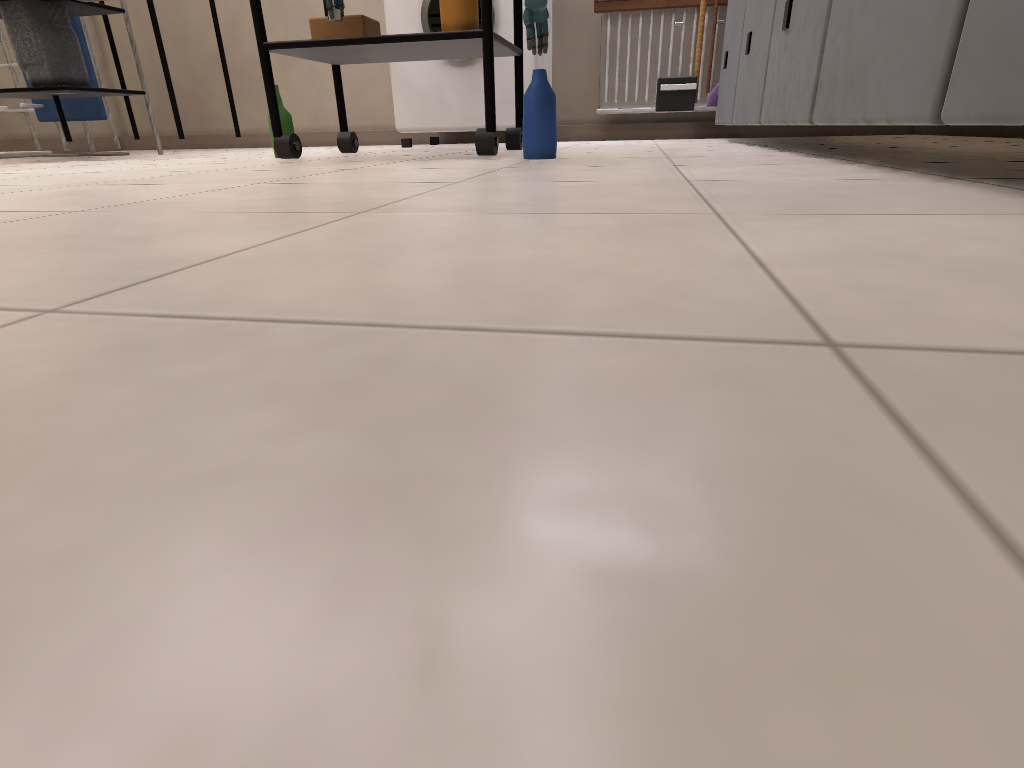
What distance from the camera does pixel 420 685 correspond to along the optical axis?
0.339 feet

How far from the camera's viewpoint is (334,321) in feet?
0.996

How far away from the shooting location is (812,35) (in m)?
1.507

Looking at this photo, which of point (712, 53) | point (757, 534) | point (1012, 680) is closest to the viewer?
point (1012, 680)

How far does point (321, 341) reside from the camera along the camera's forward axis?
27.5cm

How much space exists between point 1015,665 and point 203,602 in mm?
158

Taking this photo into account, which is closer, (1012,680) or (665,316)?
(1012,680)

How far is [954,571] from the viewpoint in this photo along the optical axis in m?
0.126

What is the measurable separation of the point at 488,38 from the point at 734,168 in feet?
3.226

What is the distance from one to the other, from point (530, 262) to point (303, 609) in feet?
1.112

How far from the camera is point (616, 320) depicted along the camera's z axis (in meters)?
0.294

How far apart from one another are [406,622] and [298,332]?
20.5cm

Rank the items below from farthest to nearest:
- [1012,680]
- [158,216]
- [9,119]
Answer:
[9,119] > [158,216] > [1012,680]

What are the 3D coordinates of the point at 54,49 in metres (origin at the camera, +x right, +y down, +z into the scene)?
(-1.946, -1.423, 2.456)

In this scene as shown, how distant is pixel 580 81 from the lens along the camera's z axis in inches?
149.84

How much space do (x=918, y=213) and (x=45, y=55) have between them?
3.274 meters

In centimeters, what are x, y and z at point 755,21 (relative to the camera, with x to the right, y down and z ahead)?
(96.9, -144.3, 229.7)

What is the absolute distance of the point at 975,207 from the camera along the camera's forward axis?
0.631 meters

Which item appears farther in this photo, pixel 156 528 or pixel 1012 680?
pixel 156 528

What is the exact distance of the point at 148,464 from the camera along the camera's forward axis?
17.5 cm

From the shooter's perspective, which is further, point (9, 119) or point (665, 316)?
point (9, 119)

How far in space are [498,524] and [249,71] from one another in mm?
5041

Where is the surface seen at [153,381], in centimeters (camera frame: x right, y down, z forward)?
(-14.6, -0.1, 23.5)
